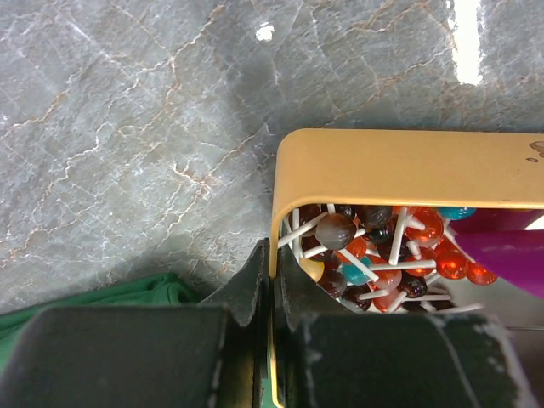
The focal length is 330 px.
Tell me the distance from the viewpoint to the surface at (230, 207).
1) 10.2 inches
2) 6.6 inches
Answer:
2
Tell me the distance from the viewpoint to the surface at (82, 106).
1) 11.3 inches
2) 5.6 inches
Answer:
2
Tell me the distance from the viewpoint to the surface at (210, 35).
1) 8.4 inches
2) 4.8 inches
Answer:
2
Tell me the distance from the viewpoint to the surface at (337, 248).
1) 5.3 inches
2) 8.4 inches
Answer:
1
Tell me the distance from the viewpoint to the surface at (228, 268).
1) 7.5 inches
2) 1.4 inches
3) 4.3 inches
4) 2.5 inches
Answer:
1
Tell me the distance from the viewpoint to the surface at (518, 144).
1) 1.7 inches
2) 4.8 inches
3) 1.0 inches
4) 2.9 inches
Answer:
2
